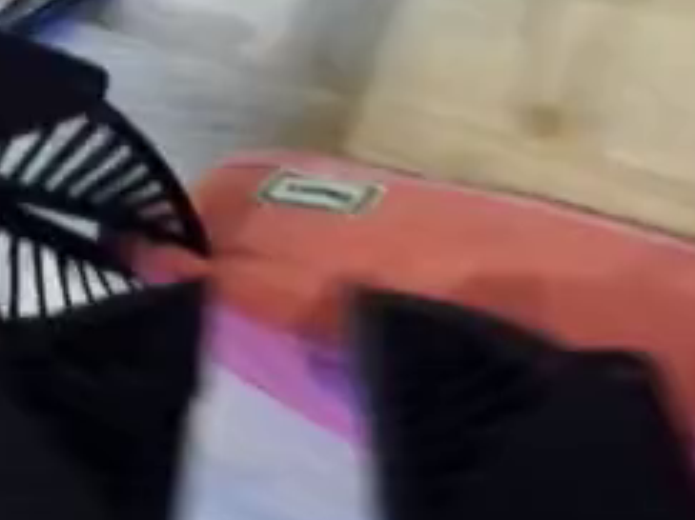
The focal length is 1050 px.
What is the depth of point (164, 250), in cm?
28.2
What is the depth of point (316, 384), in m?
0.284
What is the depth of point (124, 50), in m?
0.395
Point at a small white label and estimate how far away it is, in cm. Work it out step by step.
Location: (293, 187)
Edges: (265, 184), (376, 201)
Apparent size = sqrt((376 - 265)**2 + (201 - 184)**2) = 112 px
Physical size ~ 3.5 cm
Distance from the camera = focal length * physical size / apparent size = 1050 * 3.5 / 112 = 32.8 cm
